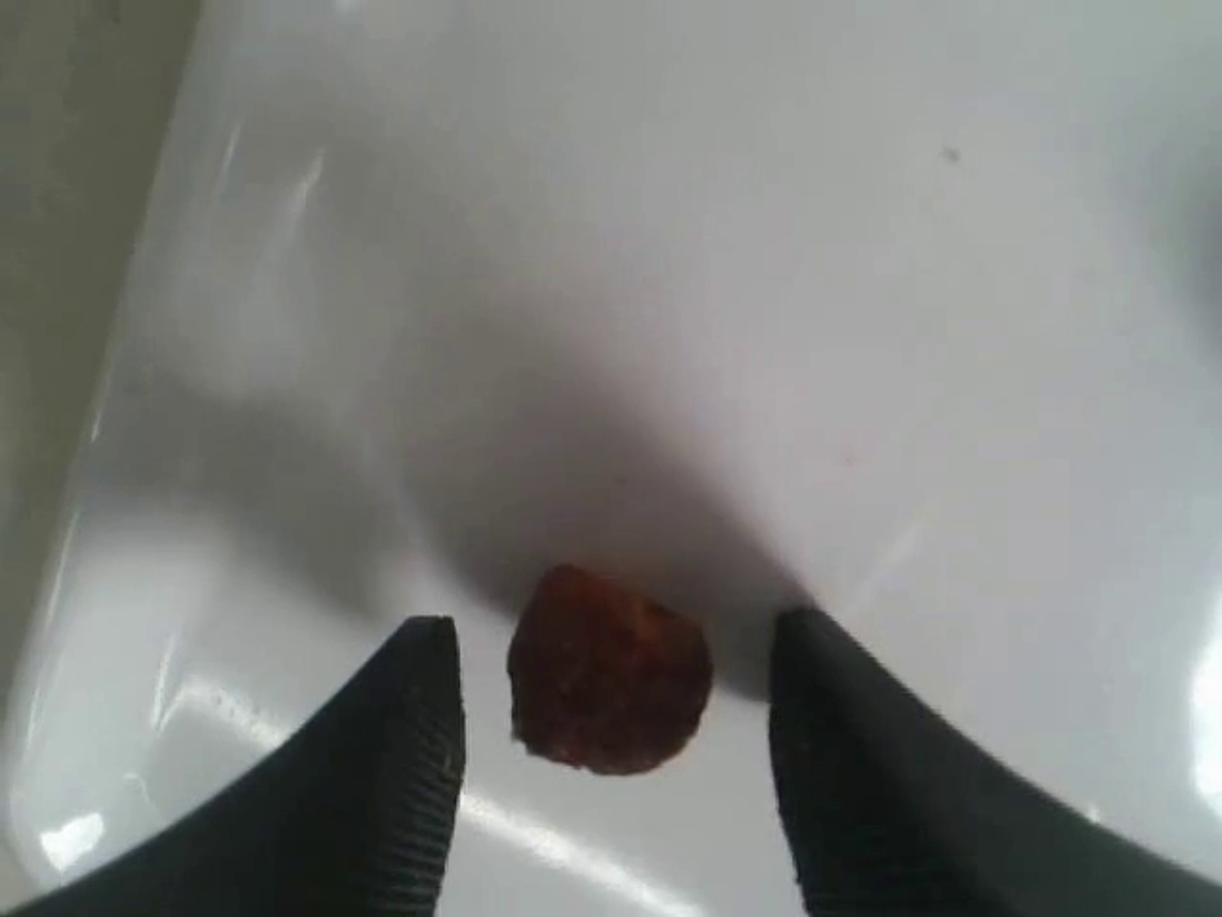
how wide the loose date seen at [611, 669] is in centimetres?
I'd estimate 2.5 centimeters.
